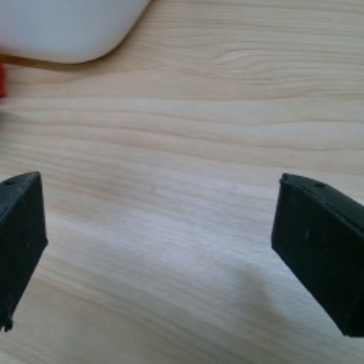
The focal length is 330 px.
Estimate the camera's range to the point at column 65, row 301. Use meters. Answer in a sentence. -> The range from the camera to the point at column 65, row 301 is 0.112 meters.
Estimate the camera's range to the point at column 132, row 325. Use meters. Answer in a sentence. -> The range from the camera to the point at column 132, row 325 is 0.109 meters.
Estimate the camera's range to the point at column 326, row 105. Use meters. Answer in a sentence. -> The range from the camera to the point at column 326, row 105 is 0.163 meters.
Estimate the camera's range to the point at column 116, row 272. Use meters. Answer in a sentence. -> The range from the camera to the point at column 116, row 272 is 0.119 meters.
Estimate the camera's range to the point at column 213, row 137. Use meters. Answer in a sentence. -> The range from the camera to the point at column 213, row 137 is 0.153 meters.
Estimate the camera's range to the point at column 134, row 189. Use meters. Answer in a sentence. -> The range from the camera to the point at column 134, row 189 is 0.138 meters.
